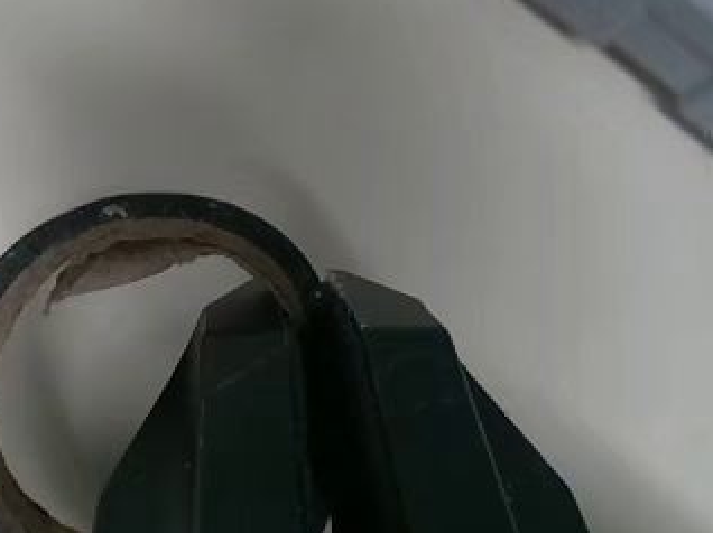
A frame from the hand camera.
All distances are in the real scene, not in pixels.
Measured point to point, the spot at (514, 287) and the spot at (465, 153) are 0.02 m apart.
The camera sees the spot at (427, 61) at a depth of 0.12 m.
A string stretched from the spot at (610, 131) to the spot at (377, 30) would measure 0.03 m.
